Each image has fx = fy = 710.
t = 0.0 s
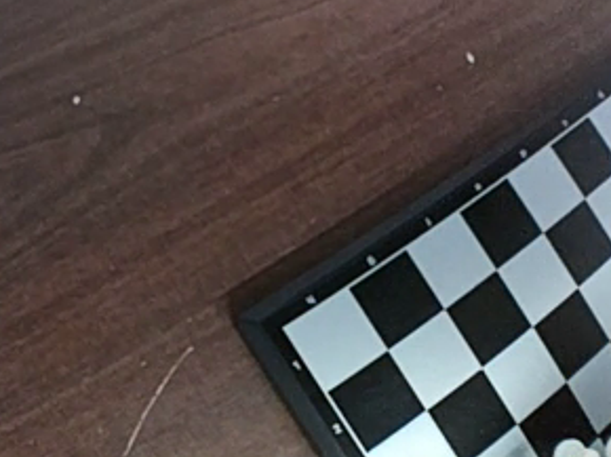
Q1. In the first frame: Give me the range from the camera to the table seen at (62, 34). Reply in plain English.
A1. Seen from the camera, the table seen at (62, 34) lies at a depth of 31.6 centimetres.

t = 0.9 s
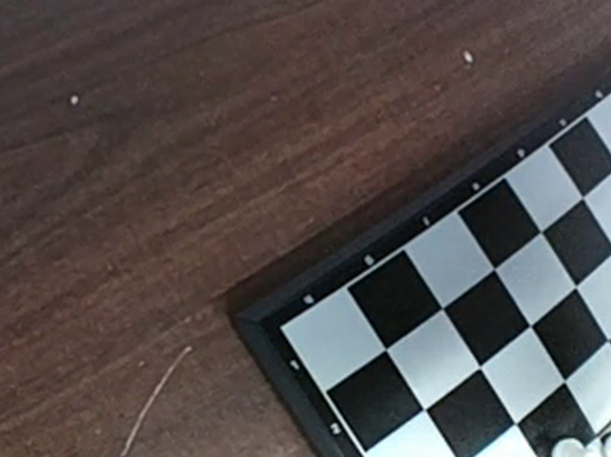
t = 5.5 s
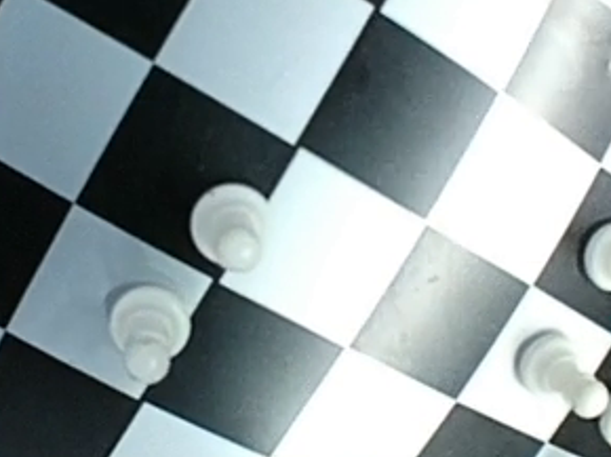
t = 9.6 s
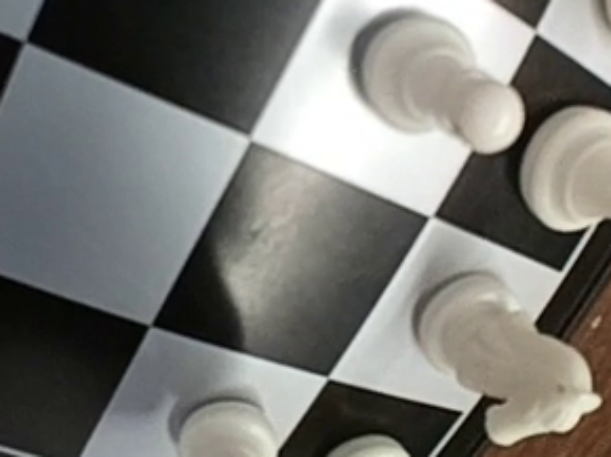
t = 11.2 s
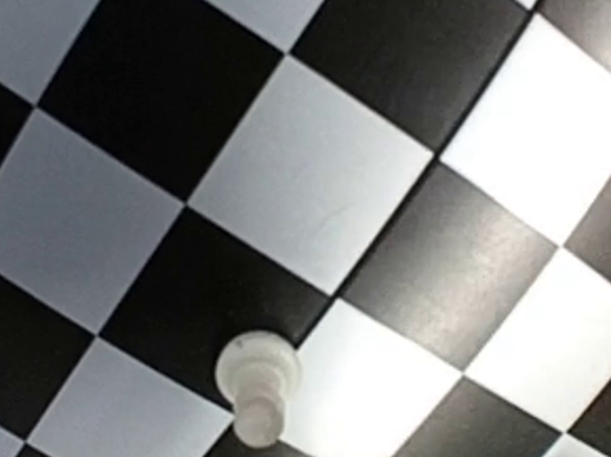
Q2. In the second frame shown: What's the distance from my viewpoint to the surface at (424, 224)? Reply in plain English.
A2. The surface at (424, 224) lies at roughly 31.5 centimetres from the camera.

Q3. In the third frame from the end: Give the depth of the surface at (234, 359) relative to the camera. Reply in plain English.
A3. The camera is separated from the surface at (234, 359) by 14.8 centimetres.

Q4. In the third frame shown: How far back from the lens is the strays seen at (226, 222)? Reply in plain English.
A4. Along the camera's viewing axis, the strays seen at (226, 222) are 13.4 centimetres out.

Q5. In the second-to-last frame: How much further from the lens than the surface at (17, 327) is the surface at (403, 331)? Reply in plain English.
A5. The offset in depth of the surface at (403, 331) relative to the surface at (17, 327) is 2.0 centimetres.

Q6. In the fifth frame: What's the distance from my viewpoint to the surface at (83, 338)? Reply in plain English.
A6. The camera sees the surface at (83, 338) at a depth of 13.0 centimetres.

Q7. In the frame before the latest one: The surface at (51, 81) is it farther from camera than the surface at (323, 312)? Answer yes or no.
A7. No.

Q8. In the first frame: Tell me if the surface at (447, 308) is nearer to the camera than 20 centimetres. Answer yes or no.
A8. No.

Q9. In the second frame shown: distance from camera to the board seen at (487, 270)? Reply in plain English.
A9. The distance between the camera and the board seen at (487, 270) comes out to 31.6 centimetres.

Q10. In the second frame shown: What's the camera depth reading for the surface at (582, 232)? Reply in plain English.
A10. The camera depth at the surface at (582, 232) is 33.1 centimetres.

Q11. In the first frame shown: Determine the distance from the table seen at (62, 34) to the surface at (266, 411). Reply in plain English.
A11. The direct distance between the table seen at (62, 34) and the surface at (266, 411) works out to 19.9 centimetres.

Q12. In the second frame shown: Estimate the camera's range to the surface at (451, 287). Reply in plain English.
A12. The camera is separated from the surface at (451, 287) by 31.1 centimetres.

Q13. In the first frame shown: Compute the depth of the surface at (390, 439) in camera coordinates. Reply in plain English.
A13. Looking through the camera, the surface at (390, 439) is about 29.2 centimetres away.

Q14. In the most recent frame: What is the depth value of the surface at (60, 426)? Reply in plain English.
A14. Looking through the camera, the surface at (60, 426) is about 13.5 centimetres away.

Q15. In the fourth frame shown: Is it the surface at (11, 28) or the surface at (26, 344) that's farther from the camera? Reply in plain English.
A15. For the surface at (11, 28) versus the surface at (26, 344), the deeper object is the surface at (26, 344).

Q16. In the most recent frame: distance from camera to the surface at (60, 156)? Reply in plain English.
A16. The camera is separated from the surface at (60, 156) by 11.9 centimetres.

